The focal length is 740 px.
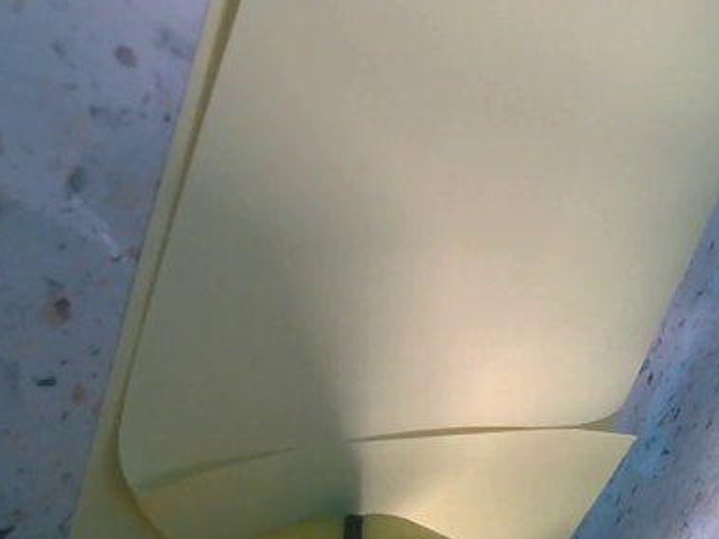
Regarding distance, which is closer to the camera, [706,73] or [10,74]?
[10,74]

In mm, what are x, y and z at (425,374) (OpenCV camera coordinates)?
(8, 13, 93)

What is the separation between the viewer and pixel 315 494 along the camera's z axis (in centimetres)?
8.7

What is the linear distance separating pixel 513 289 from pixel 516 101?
26 millimetres

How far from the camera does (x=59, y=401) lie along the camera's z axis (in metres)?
0.060

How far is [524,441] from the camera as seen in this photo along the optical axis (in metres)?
0.117

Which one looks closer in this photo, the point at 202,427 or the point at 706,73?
the point at 202,427

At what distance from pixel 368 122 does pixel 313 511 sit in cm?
4.7

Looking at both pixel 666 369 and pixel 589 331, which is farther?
pixel 666 369

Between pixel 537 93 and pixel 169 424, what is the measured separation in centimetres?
5.5

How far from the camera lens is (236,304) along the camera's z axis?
2.71 inches

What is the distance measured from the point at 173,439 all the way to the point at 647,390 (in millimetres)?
105

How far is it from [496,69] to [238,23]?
1.29 inches

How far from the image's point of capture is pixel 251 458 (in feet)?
0.254

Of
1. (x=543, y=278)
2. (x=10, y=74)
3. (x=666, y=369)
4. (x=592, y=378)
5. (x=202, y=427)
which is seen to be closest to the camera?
(x=10, y=74)

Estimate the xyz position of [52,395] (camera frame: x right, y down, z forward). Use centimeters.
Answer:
(-2.5, 1.0, 5.9)

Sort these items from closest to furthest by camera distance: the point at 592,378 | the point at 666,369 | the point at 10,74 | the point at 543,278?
the point at 10,74 → the point at 543,278 → the point at 592,378 → the point at 666,369

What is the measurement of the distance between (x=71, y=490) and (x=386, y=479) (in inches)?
1.73

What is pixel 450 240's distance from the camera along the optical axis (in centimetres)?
8.6

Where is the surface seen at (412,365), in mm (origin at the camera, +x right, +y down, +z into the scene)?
(6, 12, 91)

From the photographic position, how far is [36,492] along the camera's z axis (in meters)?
0.062

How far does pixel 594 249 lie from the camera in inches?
4.32

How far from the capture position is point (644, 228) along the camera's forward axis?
0.387 ft
